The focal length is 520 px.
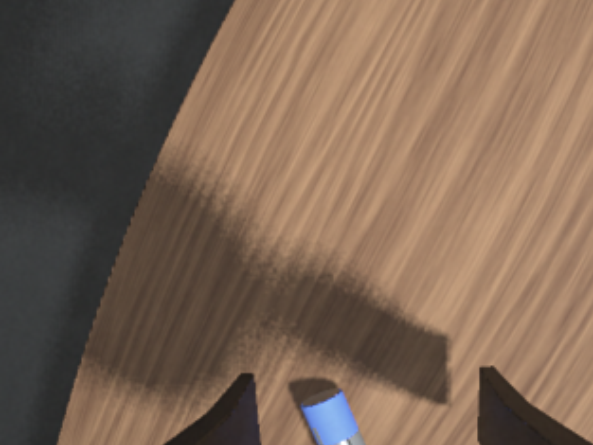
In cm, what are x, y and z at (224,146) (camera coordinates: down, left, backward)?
(-2.6, 2.5, -17.6)

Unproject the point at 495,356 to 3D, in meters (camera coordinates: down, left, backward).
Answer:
(0.042, -0.060, -0.147)

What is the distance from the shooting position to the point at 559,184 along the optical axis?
0.454ft

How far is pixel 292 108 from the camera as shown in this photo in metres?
0.167

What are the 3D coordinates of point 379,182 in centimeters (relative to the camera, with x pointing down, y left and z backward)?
(-1.2, -2.6, -15.8)

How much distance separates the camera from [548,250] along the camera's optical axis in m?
0.140

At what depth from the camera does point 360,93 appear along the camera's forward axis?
159 mm

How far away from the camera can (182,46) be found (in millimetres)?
533

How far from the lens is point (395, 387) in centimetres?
15.8

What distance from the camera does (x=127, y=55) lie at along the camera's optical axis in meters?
0.469

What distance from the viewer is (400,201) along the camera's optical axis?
0.155m

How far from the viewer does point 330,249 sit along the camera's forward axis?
164mm
